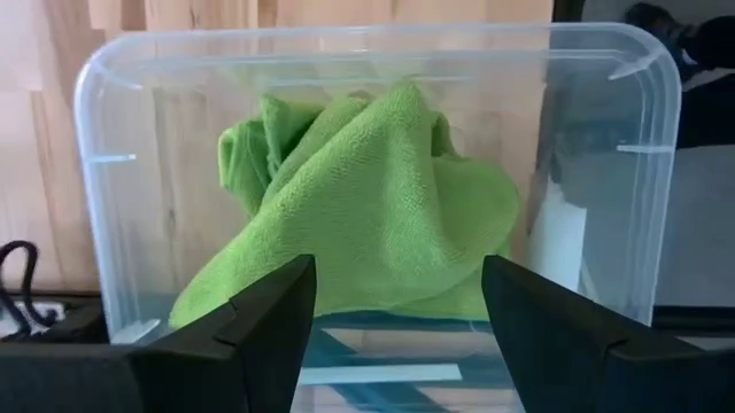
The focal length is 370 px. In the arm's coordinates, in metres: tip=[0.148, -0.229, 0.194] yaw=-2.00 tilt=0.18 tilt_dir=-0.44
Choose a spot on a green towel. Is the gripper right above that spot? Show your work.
Green towel: at (368, 196)
Where the gripper would land: (389, 219)
Offset right in the picture ≈ -0.011 m
Offset up in the picture ≈ 0.012 m
Picture right, in the arm's axes = (cos(yaw), sin(yaw)) = (cos(-2.00), sin(-2.00)) = (-0.416, -0.909)
Picture up, in the arm's axes = (-sin(yaw), cos(yaw)) = (0.909, -0.416)
Move = offset right · picture right + offset up · picture up = -0.011 · (-0.416, -0.909) + 0.012 · (0.909, -0.416) = (0.015, 0.005) m
Target = tip + move = (0.148, -0.229) + (0.015, 0.005) = (0.163, -0.224) m
Length of the move = √(0.015² + 0.005²) = 0.016 m
Lined up (within 0.02 m)? 0.016 < 0.02, so yes
